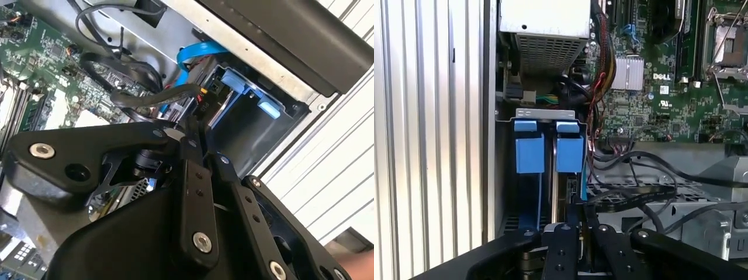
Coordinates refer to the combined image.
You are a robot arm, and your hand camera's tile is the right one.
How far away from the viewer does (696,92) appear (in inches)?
13.08

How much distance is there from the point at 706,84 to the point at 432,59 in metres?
0.38

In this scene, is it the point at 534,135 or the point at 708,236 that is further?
the point at 708,236

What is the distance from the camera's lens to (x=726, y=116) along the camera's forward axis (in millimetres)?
344

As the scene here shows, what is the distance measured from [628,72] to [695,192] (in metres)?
0.18

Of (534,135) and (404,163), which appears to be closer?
(534,135)

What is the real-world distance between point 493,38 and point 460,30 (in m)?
0.19

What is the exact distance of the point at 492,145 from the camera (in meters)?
0.16

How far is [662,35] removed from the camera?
27.0 cm

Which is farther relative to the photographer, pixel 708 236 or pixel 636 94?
pixel 636 94

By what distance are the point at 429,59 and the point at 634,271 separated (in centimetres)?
33.4

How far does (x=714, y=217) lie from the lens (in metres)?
0.21

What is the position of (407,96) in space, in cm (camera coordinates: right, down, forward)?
(-19.9, -6.1, 29.9)

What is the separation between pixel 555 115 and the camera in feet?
0.56

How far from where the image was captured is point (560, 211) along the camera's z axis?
18.6 cm

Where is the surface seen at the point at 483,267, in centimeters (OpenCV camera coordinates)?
(-2.8, 4.6, 8.4)

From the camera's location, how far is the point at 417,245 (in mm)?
317

